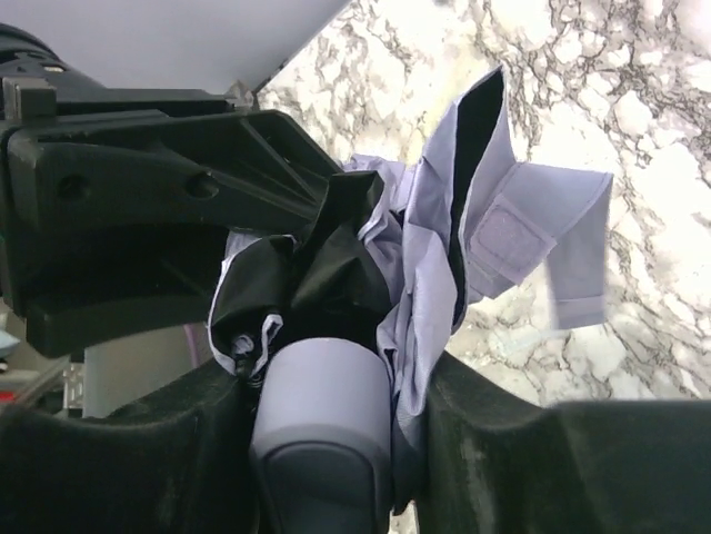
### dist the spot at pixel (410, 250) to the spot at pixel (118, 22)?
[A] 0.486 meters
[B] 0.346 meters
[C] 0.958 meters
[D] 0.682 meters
D

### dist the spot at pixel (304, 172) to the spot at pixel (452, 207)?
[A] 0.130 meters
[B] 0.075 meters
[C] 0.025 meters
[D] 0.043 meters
B

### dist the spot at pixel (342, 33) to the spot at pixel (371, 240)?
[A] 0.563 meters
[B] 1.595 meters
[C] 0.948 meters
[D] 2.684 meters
A

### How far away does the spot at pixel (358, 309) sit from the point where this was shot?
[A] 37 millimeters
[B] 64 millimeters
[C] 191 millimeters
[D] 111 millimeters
D

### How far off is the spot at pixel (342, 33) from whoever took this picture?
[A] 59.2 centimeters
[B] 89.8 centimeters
A

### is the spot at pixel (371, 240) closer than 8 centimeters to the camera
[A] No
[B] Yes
A

